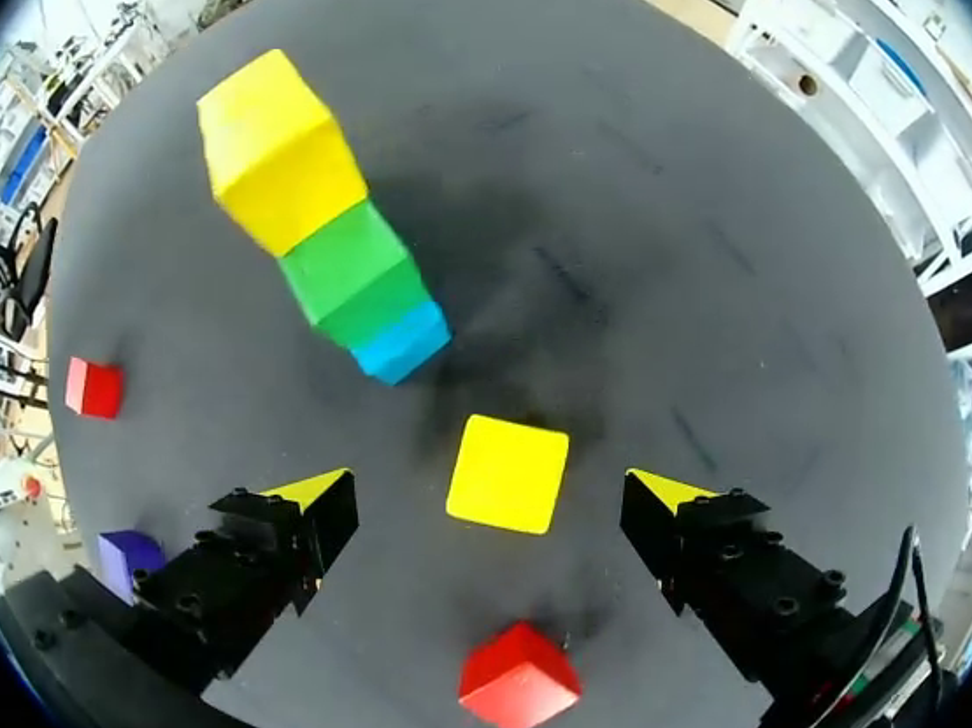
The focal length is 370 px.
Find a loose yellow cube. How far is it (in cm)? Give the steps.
Pixel: (507, 476)
Opposite edges: (455, 464), (560, 486)
Size in the image = √((560 − 455)² + (486 − 464)²) = 107 px
Physical size ≈ 3.0 cm
Distance = focal length × physical size ÷ size in the image = 370 × 3.0 ÷ 107 = 10.4 cm
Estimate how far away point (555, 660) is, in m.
0.10
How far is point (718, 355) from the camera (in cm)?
14.1
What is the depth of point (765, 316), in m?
0.15
